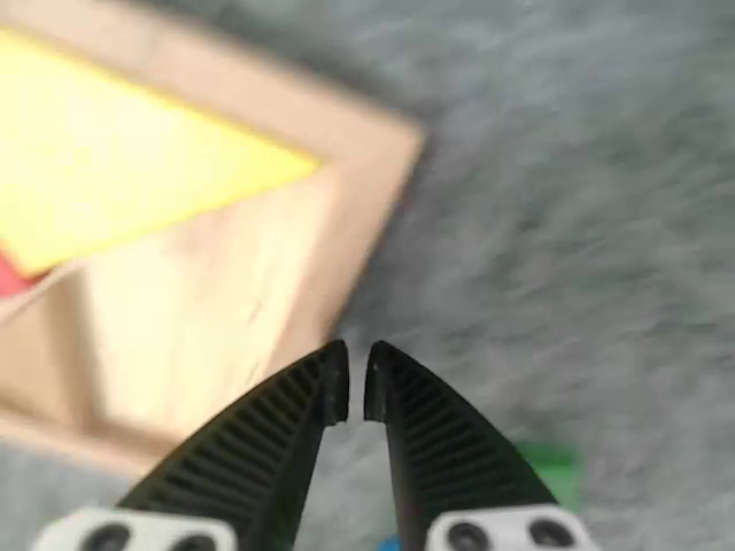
In this image, the depth of the spot at 358,28 is roughly 3.5 inches.
The distance between the lens and the spot at 294,110 is 3.6 inches.
The distance from the camera to the spot at 100,239 is 4.2 inches.
The camera sees the spot at 695,71 at a depth of 3.5 inches.
Between the spot at 100,239 and the spot at 610,303, the distance is 4.3 inches.
The direct distance between the spot at 643,178 and the spot at 358,28 works out to 2.4 inches.
The spot at 45,152 has a depth from the camera of 3.8 inches.
In this image, the depth of the spot at 610,303 is roughly 4.5 inches.
